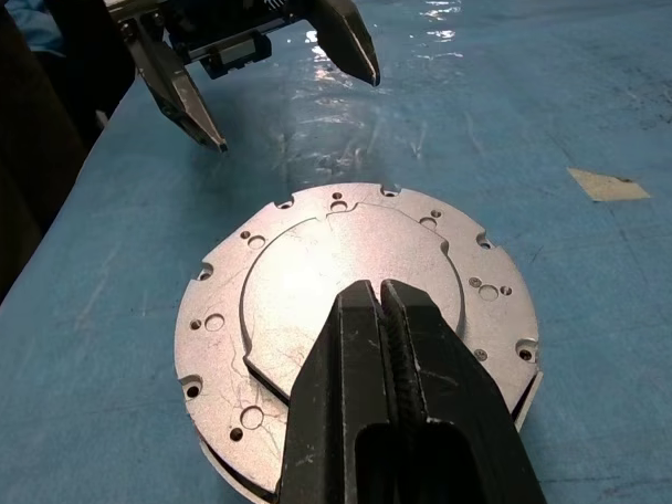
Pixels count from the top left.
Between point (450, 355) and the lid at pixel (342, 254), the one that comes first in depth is point (450, 355).
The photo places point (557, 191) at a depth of 8.0 inches.
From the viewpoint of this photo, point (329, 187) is 5.5 inches away.
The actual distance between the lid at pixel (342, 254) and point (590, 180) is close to 6.0 inches.
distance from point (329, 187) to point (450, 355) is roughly 3.3 inches
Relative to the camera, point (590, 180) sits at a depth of 8.1 inches.
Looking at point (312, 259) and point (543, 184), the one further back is point (543, 184).
